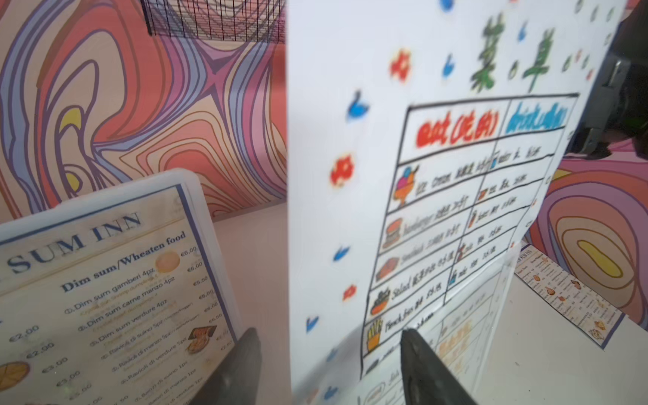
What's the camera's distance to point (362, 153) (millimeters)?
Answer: 65
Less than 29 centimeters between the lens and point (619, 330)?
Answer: No
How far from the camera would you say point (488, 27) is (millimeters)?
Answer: 73
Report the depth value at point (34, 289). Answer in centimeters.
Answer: 16.7
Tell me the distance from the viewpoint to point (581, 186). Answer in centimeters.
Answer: 57.2
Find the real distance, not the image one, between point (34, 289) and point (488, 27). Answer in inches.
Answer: 10.8
